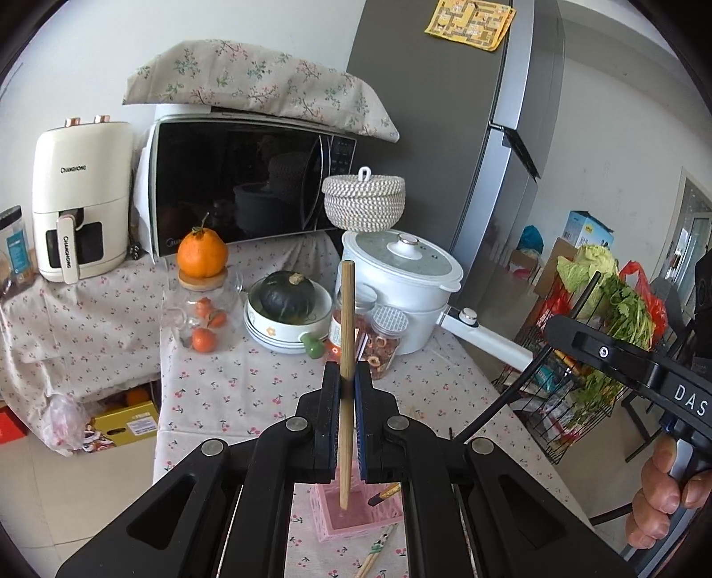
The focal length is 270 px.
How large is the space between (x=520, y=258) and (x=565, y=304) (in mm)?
2254

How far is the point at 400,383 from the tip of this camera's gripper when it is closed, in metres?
0.369

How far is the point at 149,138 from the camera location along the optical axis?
31.1 centimetres

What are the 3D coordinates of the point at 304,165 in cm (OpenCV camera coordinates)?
(-9.5, -29.3, 53.6)

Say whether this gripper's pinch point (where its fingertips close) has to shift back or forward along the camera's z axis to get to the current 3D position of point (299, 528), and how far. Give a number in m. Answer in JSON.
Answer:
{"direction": "forward", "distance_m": 0.098}

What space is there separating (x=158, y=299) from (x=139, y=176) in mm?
259

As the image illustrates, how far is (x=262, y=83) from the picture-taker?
0.344 metres

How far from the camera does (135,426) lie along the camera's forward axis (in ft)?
1.477

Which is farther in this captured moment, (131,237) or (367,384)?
(131,237)

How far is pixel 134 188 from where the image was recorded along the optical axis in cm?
39.6

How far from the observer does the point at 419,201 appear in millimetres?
710

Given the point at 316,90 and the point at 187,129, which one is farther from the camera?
the point at 316,90

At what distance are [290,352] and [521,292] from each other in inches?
88.04

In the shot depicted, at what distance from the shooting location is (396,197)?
49.8 cm

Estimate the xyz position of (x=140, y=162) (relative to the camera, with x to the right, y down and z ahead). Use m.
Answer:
(-0.387, -0.256, 0.351)

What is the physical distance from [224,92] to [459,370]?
67.6 centimetres

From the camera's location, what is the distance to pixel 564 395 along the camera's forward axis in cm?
44.6

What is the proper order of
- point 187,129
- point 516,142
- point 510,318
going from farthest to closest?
1. point 510,318
2. point 516,142
3. point 187,129

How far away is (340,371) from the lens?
11.6 cm

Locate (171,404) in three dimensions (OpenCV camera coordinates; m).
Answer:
(-0.256, 0.151, 0.315)

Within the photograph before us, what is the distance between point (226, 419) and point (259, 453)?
1.075 ft

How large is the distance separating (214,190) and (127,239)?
0.734 ft

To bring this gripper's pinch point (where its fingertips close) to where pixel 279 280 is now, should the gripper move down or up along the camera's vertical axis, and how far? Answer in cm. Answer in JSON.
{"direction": "up", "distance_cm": 6.9}

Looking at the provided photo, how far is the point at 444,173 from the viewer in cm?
63.5

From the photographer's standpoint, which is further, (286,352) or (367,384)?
(286,352)

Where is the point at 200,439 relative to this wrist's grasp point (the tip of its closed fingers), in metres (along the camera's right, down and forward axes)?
(-0.195, 0.150, 0.159)

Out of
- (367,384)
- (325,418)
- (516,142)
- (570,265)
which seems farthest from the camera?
(516,142)
